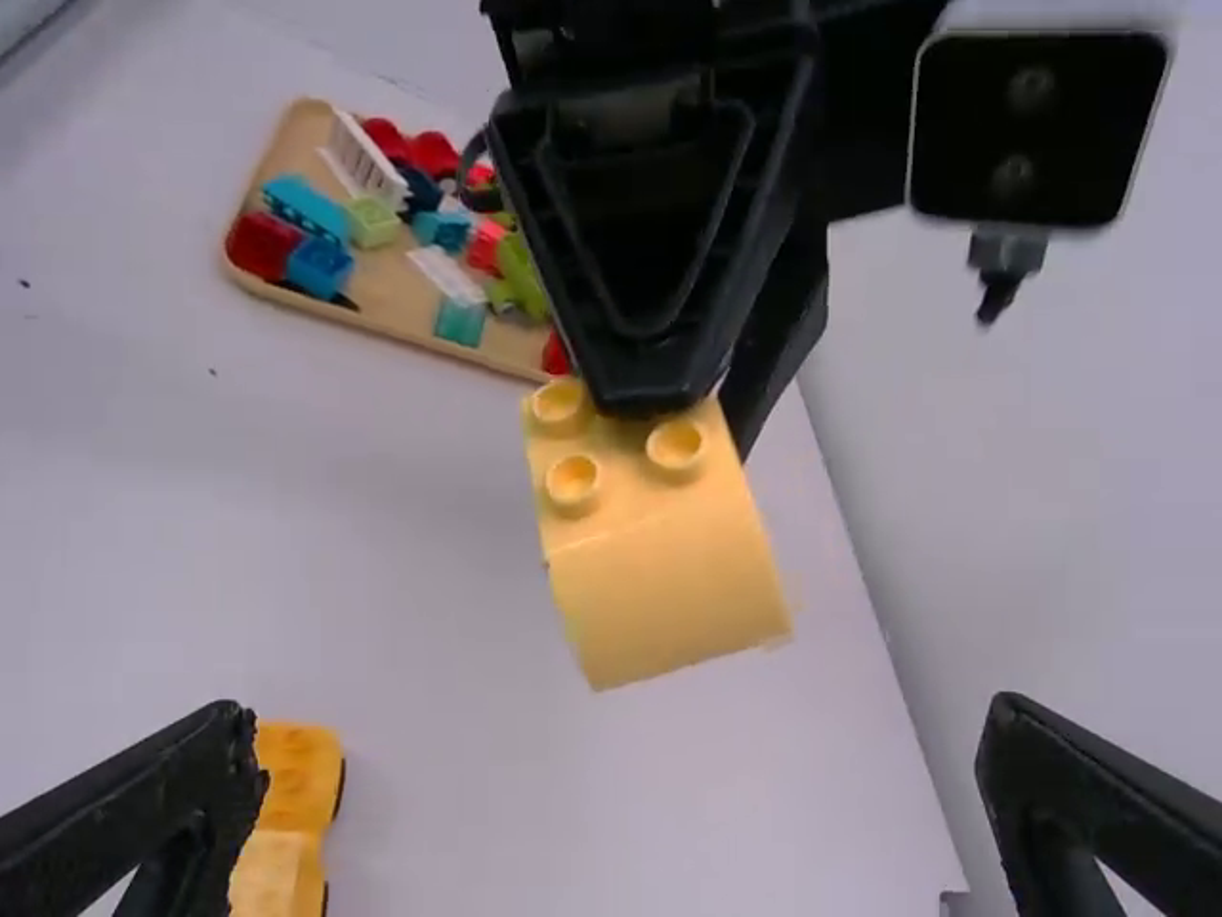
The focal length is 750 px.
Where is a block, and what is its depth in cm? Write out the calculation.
Pixel: (663, 577)
Endpoints: (620, 421), (687, 663)
Size in pixels = √((687 - 620)² + (663 - 421)²) = 251 px
True size ≈ 3.7 cm
Distance = focal length · true size / size in pixels = 750 · 3.7 / 251 = 11.1 cm
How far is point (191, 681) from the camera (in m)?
0.32
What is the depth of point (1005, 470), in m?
0.54
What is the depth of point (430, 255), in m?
0.57
